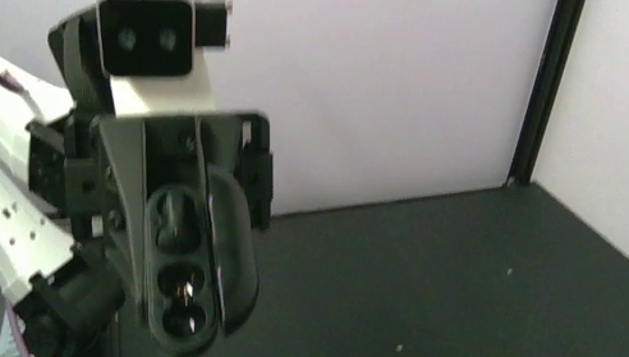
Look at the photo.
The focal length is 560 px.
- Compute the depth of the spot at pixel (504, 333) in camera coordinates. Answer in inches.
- Around 26.7 in
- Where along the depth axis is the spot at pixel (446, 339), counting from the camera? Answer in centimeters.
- Around 66.3 cm
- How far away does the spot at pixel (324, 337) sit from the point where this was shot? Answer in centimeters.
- Around 65.2 cm
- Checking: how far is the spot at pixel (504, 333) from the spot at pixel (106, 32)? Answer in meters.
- Around 0.599 m
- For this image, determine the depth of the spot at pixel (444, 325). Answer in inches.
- Around 26.9 in
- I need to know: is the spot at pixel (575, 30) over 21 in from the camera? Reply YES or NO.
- YES
